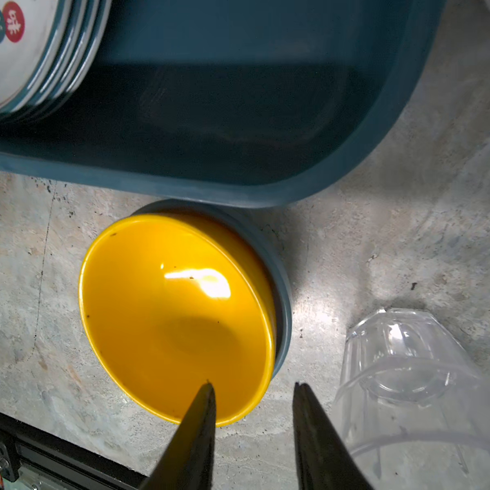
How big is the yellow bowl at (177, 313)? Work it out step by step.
Physical size ≈ 10.6 cm
Opposite edges: (129, 216), (245, 415)
Size in pixels = √((245 − 129)² + (415 − 216)²) = 230 px
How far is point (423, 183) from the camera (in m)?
0.143
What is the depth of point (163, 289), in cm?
16.6
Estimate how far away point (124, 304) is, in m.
0.160
